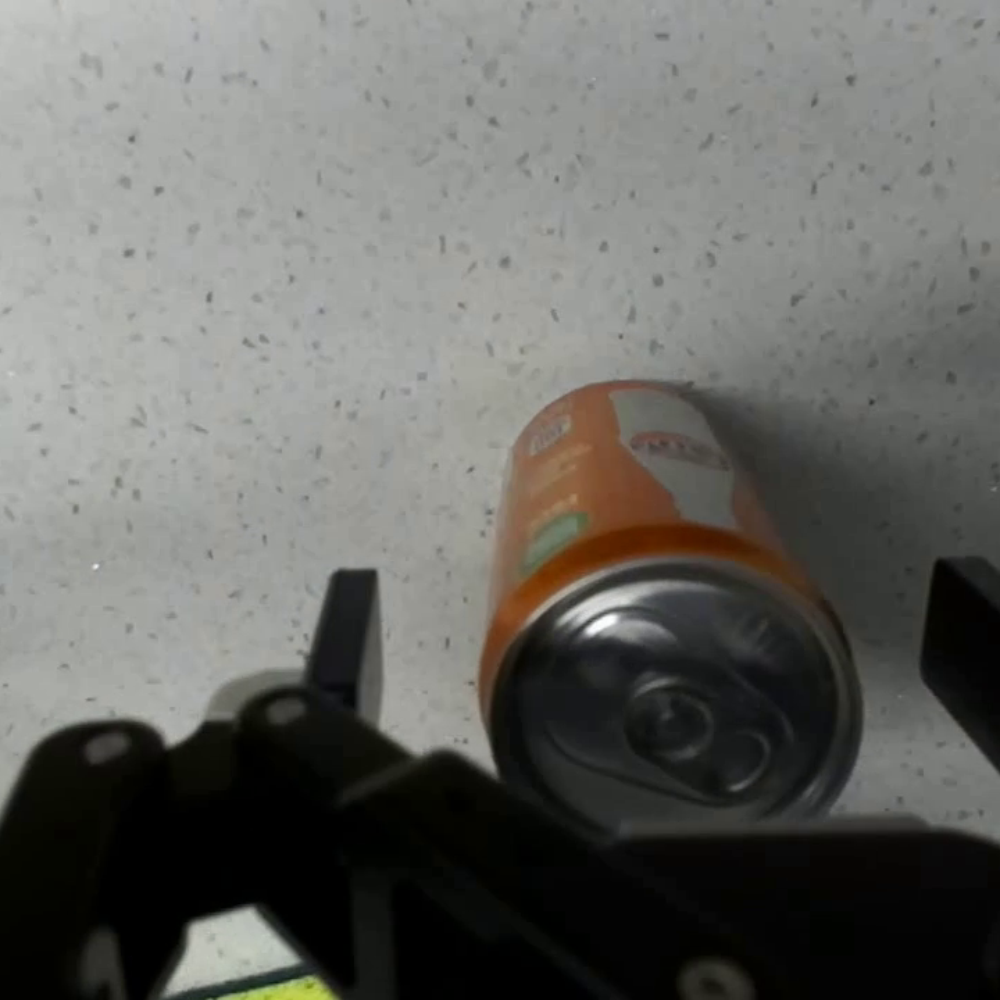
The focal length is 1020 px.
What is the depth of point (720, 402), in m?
0.240
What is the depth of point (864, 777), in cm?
27.0
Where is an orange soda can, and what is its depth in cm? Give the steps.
Pixel: (663, 604)
Edge pixels: (489, 618), (818, 590)
Size in the image = √((818 − 489)² + (618 − 590)²) = 330 px
Real size ≈ 4.6 cm
Depth = focal length × real size / size in the image = 1020 × 4.6 / 330 = 14.2 cm
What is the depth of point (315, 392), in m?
0.244
